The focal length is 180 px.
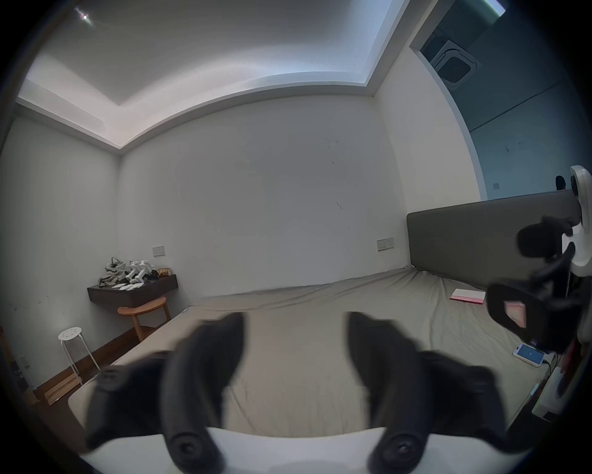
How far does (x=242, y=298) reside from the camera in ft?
4.361

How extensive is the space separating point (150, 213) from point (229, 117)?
127.9 centimetres

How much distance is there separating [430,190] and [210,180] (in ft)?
6.111

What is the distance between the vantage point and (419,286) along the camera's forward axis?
0.958 metres

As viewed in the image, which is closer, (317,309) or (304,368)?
(304,368)

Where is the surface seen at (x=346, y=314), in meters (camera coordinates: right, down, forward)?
(0.268, 0.412, 0.863)

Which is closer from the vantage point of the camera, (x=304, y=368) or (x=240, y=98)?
(x=304, y=368)

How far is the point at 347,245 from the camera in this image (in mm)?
1448

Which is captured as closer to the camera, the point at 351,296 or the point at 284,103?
the point at 351,296

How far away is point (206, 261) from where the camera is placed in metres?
1.433

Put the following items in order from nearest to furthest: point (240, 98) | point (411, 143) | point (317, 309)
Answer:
1. point (317, 309)
2. point (411, 143)
3. point (240, 98)

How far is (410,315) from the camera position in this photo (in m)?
0.682

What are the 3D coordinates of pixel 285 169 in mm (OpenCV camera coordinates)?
(-88, -579, 1424)

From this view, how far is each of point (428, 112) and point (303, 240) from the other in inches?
57.28

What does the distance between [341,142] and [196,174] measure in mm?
1376

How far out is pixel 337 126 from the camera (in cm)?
142.1

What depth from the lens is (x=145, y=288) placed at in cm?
99.5

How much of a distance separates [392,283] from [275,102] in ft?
6.335

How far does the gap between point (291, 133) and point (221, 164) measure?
0.690 metres

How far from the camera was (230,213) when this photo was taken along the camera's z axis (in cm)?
142.5

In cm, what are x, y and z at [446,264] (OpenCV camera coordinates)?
(107.0, 19.4, 93.9)

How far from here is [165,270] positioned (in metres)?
1.350

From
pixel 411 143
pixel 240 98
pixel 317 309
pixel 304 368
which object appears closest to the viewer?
pixel 304 368
